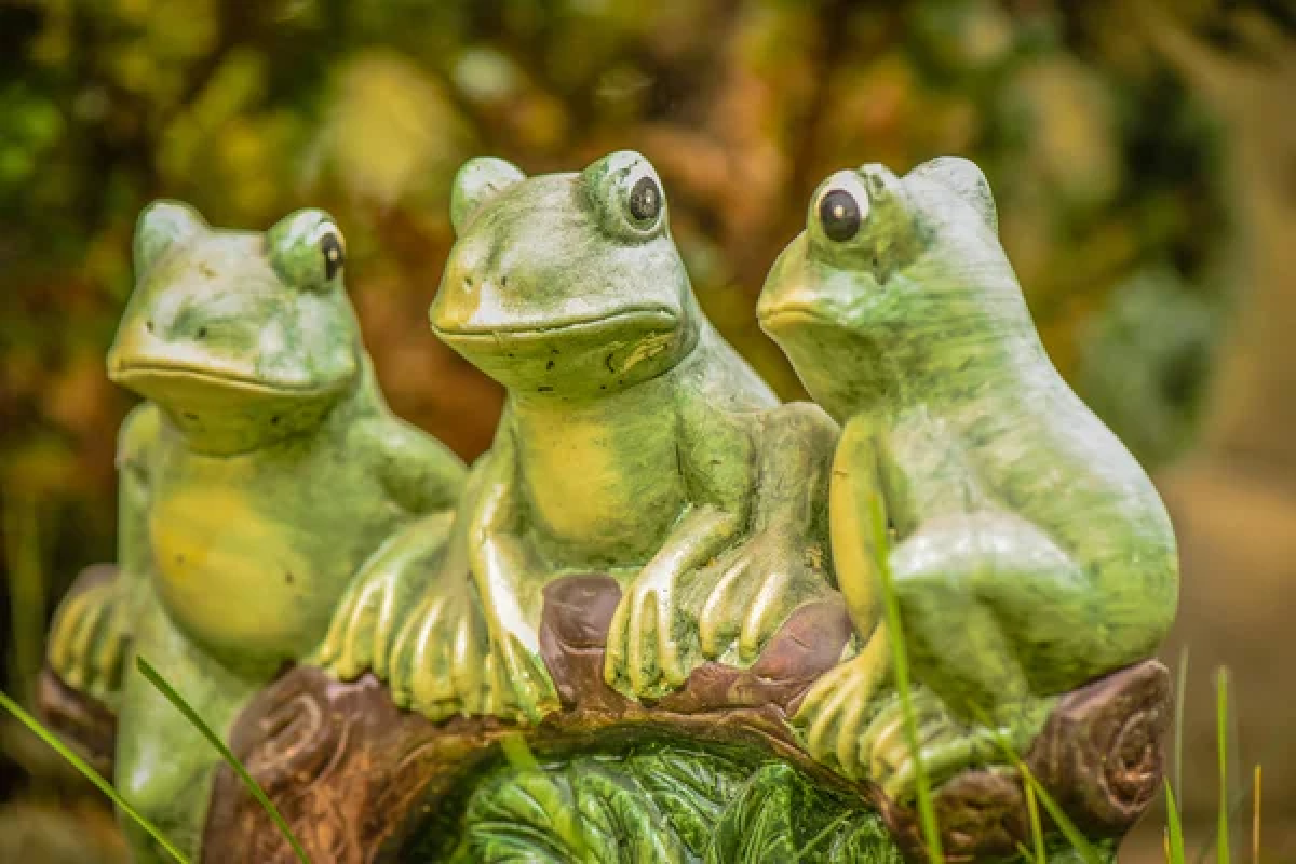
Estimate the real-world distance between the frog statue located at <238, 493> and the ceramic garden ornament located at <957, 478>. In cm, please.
19.5 cm.
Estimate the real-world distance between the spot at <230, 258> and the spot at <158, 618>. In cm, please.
10.1 cm.
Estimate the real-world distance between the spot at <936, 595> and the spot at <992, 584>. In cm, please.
1.1 cm.
